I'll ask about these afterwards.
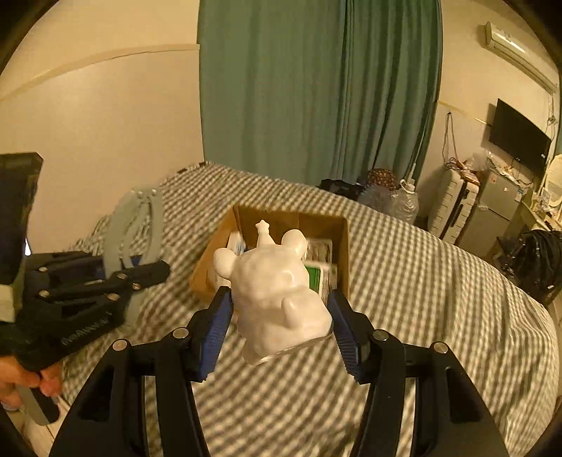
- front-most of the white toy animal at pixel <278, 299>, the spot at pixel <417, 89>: The white toy animal at pixel <278, 299>.
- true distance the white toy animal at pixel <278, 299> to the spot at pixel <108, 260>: 13.0 centimeters.
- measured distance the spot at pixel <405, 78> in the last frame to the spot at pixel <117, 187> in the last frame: 228.3 centimeters.
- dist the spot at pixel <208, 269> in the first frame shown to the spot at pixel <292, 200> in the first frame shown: 32.6 centimeters.
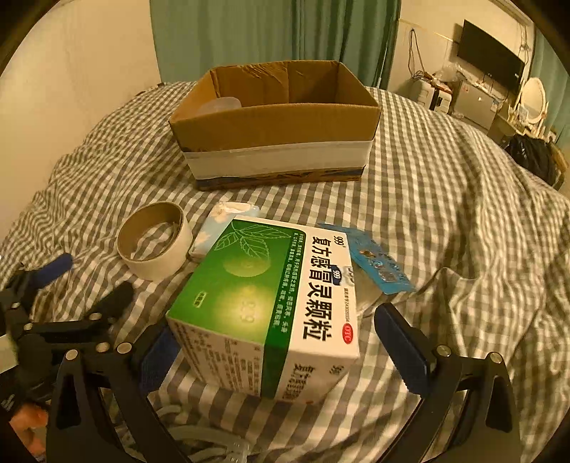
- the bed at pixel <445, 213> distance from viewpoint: 22.5 centimeters.
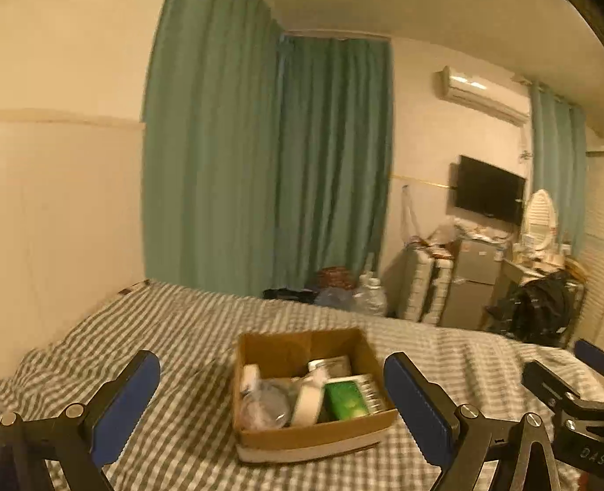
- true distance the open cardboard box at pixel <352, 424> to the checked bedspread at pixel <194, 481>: 21.8 centimeters.
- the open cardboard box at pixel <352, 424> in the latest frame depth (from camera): 26.5 centimeters.
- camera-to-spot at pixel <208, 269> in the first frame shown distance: 32.6 centimeters.
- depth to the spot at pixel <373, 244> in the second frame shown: 20.0 centimeters.
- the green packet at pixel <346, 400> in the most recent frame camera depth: 32.4 centimeters.
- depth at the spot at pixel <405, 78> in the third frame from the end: 137.0 centimeters.
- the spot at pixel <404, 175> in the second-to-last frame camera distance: 26.7 centimeters.
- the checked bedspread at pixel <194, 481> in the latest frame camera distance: 22.5 centimeters.
